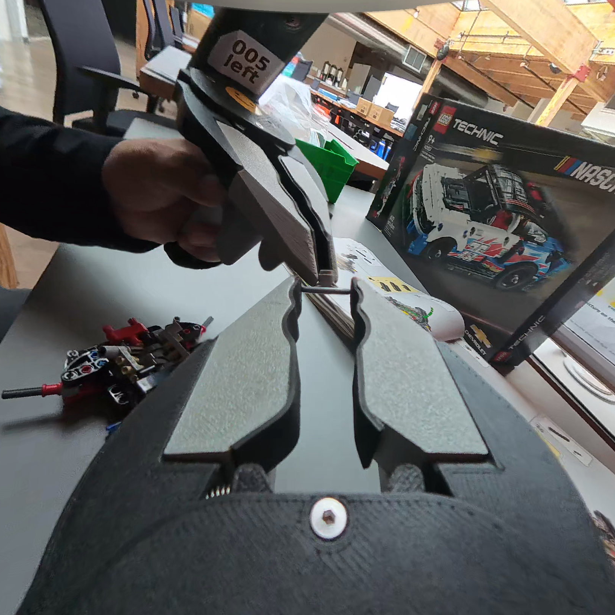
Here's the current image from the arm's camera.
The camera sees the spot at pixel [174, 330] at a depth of 22 cm.
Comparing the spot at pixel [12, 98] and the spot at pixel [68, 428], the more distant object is the spot at pixel [12, 98].
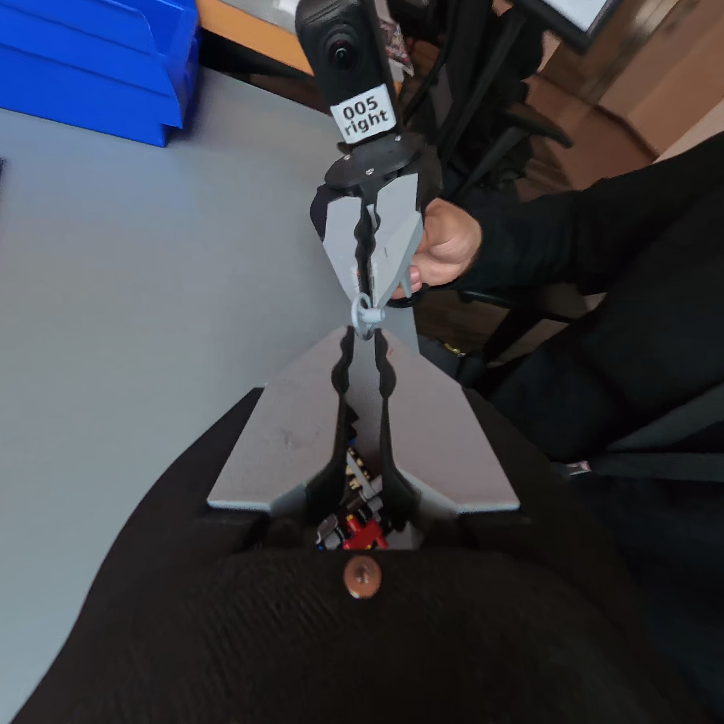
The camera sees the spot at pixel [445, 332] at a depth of 132 cm.
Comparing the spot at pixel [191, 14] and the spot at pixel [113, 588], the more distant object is the spot at pixel [191, 14].
